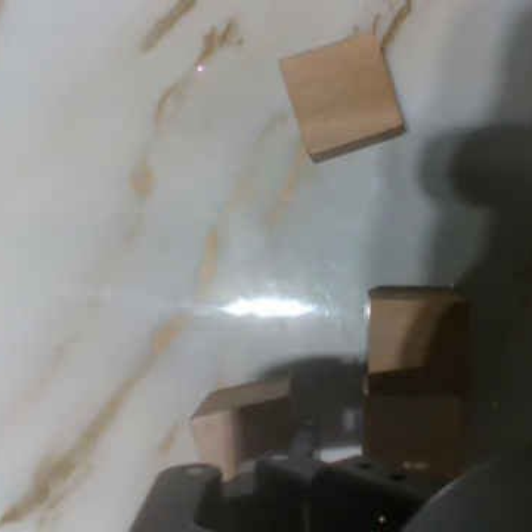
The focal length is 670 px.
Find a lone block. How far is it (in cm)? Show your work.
Pixel: (339, 96)
Edge pixels: (294, 112), (391, 80)
Size in the image = √((391 − 294)² + (112 − 80)²) = 102 px
Real size ≈ 3.0 cm
Depth = focal length × real size / size in the image = 670 × 3.0 / 102 = 19.7 cm
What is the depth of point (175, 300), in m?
0.230
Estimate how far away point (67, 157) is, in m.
0.228
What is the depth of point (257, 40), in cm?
22.5
